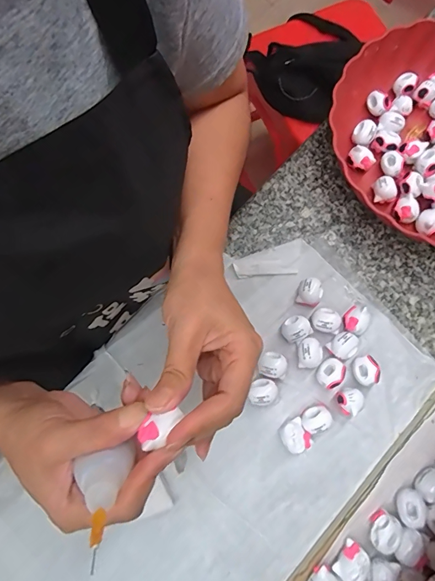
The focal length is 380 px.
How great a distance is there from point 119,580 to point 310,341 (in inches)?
9.54

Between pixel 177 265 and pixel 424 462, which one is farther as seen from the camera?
pixel 424 462

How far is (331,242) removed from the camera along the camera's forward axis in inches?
14.74

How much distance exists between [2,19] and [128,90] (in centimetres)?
5.7

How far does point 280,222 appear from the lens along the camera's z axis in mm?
381

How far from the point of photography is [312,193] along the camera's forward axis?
1.265ft

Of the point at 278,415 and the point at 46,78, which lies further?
the point at 278,415

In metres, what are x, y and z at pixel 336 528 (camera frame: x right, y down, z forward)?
(0.094, 0.186, 0.316)

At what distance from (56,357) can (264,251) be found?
204 mm

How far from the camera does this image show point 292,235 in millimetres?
377

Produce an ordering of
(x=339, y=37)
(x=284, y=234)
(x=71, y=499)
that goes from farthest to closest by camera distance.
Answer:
(x=339, y=37) → (x=284, y=234) → (x=71, y=499)

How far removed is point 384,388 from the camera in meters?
0.343

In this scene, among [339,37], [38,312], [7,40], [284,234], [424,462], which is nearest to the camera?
[7,40]

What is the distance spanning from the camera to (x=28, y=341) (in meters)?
0.261

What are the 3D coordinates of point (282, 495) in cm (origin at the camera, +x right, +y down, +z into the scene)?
(5.5, 16.8, 33.2)

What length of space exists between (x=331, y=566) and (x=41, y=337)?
0.884ft

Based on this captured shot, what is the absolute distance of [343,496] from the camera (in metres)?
0.329

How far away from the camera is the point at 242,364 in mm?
222

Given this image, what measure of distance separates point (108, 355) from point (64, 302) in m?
0.114

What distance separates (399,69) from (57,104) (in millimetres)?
375

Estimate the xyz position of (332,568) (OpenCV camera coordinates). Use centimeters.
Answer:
(8.5, 20.3, 29.8)

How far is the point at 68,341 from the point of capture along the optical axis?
310 mm

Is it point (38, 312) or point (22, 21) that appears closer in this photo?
point (22, 21)
